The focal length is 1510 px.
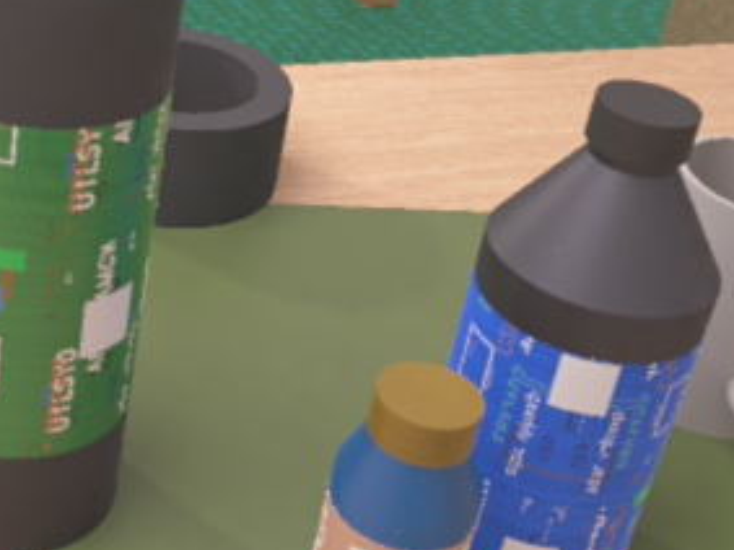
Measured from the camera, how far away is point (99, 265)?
0.417m

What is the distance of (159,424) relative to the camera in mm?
532

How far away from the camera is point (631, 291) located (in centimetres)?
43.4

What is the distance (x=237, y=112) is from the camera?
64.2cm

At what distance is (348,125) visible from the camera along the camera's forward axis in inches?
30.05

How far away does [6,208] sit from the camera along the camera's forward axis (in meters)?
0.395

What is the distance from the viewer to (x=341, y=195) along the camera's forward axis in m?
0.700
